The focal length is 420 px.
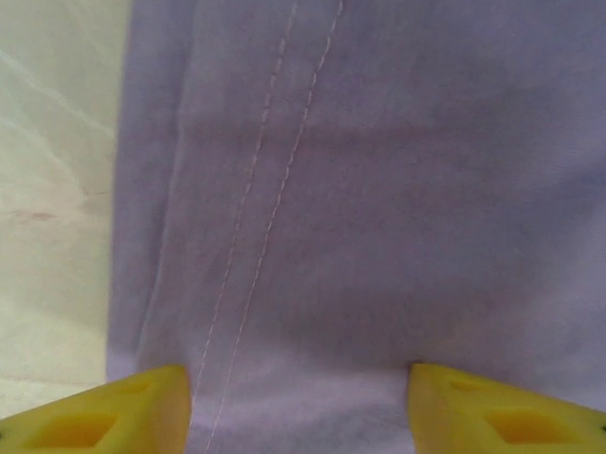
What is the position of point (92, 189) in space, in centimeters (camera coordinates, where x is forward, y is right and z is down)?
(9.0, -4.5, -0.8)

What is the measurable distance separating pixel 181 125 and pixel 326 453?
90mm

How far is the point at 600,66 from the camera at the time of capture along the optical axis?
7.2 centimetres

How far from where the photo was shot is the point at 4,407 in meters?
0.119

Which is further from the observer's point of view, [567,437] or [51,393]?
[51,393]

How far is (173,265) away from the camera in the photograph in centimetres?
9.4

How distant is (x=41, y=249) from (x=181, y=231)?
0.036m

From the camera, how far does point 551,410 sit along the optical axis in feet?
0.228

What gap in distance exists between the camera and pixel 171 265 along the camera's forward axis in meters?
0.094

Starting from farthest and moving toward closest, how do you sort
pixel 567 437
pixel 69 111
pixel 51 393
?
pixel 51 393, pixel 69 111, pixel 567 437

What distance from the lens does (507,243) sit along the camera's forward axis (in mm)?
89

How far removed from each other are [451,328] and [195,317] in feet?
0.193

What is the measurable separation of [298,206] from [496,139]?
4.1 centimetres

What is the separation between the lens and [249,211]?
0.089 m

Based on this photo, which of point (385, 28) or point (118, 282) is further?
point (118, 282)

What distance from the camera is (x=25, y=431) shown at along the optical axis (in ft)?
0.207

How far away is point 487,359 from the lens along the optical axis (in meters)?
0.098

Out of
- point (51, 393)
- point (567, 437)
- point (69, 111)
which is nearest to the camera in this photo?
point (567, 437)

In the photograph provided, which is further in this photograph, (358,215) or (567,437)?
(358,215)

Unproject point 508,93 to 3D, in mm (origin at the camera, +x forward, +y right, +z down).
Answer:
(78, 38, -25)

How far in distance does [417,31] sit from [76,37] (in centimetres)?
6.3

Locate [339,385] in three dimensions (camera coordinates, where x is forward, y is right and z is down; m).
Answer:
(0.103, 0.009, 0.039)

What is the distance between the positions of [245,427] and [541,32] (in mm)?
109
